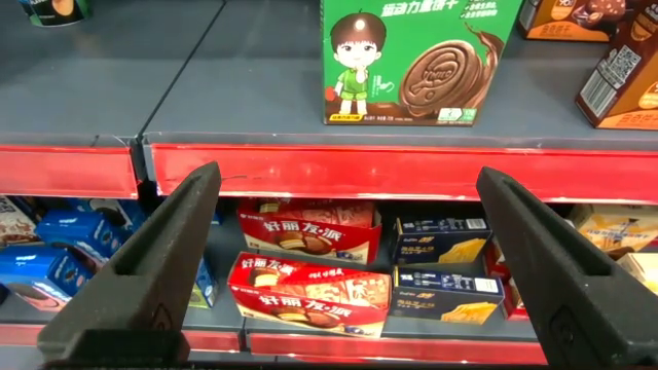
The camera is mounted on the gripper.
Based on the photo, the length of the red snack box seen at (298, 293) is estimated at 9.1 in.
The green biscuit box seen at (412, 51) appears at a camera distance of 8.1 in.
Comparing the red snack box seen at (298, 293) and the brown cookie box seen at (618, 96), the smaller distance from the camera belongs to the brown cookie box.
